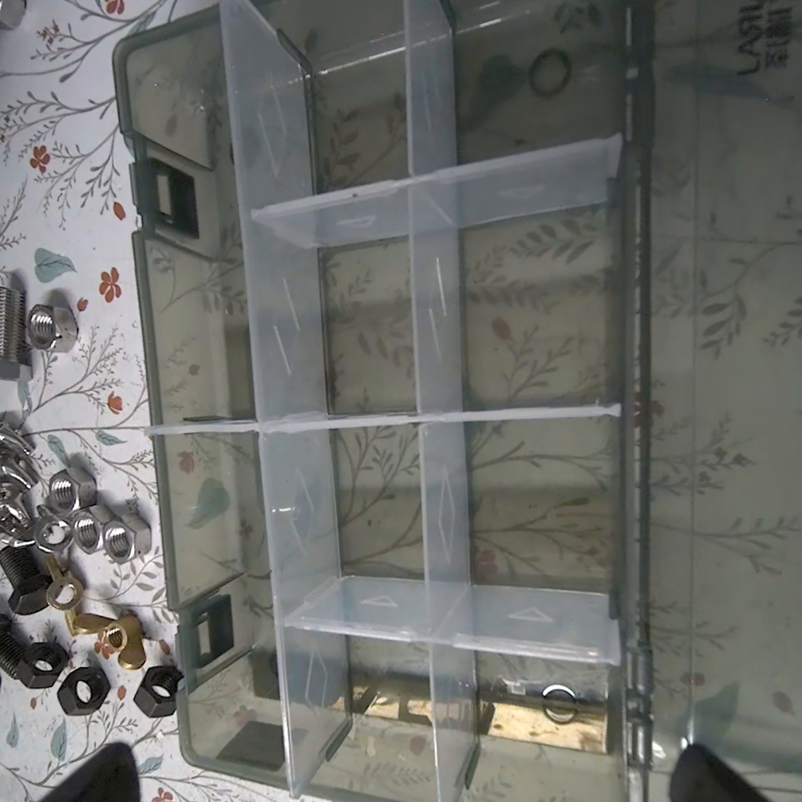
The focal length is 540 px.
(1) If someone looks at this photo as it is, which side, right or left, should they search for the long silver bolt near (5, 364)?
A. left B. right
Solution: A. left
(2) In a sideways sweep starting at the far left edge of the camera view, does the gripper line up with the long silver bolt near (5, 364) after or before its current spot?
A. before B. after
Solution: A. before
